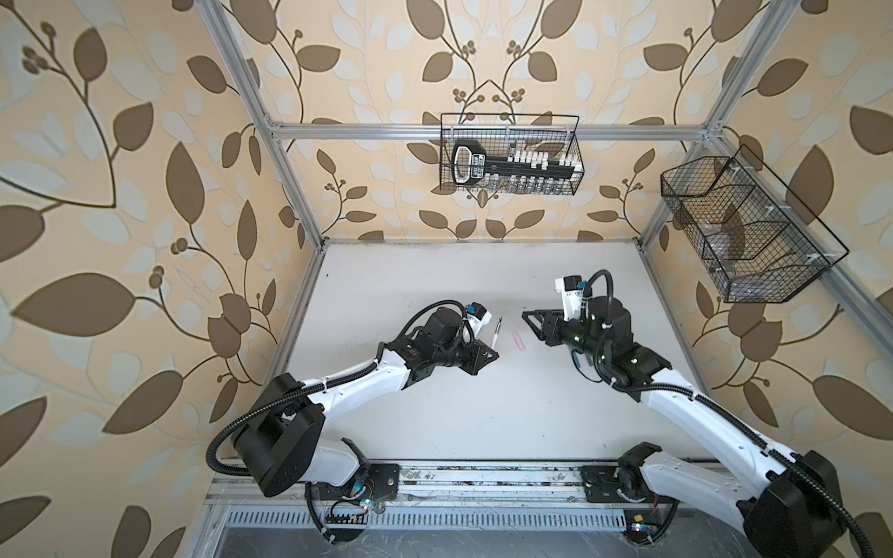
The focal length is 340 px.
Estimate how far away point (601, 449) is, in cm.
80.4
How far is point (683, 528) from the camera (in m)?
0.696
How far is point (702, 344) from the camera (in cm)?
98.0
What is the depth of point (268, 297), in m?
0.968
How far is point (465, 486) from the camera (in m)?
0.758
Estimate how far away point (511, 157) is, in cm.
83.1
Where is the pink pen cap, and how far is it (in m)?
(518, 341), 0.969 m
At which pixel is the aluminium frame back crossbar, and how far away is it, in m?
(272, 130), 0.923 m
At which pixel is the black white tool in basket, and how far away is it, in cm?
(470, 162), 84.7 cm
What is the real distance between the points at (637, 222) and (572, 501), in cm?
89.8
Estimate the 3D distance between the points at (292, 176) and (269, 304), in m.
0.394
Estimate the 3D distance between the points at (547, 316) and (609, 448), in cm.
38.0
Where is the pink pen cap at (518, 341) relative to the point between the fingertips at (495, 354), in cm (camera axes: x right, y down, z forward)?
8.2, -0.1, 15.9
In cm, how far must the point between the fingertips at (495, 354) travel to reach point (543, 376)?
17.8
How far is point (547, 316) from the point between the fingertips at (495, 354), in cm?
17.9
